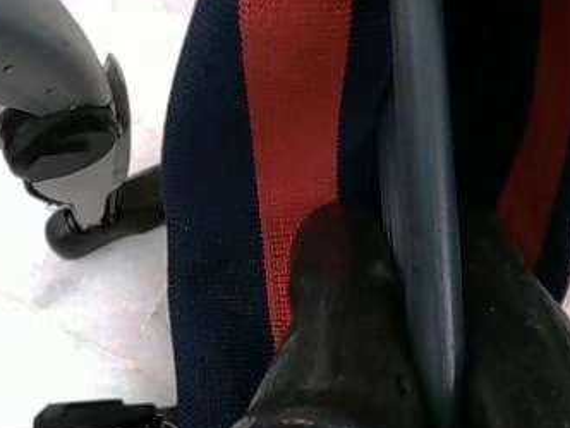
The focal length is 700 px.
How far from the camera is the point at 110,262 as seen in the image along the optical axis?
2.762ft

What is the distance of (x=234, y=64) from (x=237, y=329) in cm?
4.2

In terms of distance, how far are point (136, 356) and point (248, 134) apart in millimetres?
746

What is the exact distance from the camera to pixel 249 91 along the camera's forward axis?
0.102m

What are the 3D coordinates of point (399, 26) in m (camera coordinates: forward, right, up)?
(0.071, 0.012, 0.019)

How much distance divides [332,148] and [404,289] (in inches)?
1.44

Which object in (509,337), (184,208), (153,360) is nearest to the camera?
(509,337)

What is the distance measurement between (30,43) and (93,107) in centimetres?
9.5

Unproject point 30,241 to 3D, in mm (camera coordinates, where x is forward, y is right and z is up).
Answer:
(852, -302, -32)

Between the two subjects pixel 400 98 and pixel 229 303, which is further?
pixel 229 303

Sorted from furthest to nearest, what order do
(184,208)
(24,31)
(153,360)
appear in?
(153,360) > (24,31) > (184,208)

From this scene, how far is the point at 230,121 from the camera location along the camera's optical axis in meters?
0.106

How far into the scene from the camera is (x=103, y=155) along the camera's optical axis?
0.520 metres

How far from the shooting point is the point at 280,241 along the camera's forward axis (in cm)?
10.7

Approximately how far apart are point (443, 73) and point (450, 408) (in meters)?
0.033

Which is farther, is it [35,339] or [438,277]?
[35,339]

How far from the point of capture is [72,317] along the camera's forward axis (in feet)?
2.712

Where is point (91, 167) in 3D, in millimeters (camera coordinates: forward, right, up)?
(528, -143, 35)

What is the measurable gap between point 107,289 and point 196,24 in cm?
76.2

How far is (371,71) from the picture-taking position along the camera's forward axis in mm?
90

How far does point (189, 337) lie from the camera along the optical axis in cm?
12.0

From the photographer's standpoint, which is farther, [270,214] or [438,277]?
[270,214]

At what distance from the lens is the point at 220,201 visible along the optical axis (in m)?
0.112
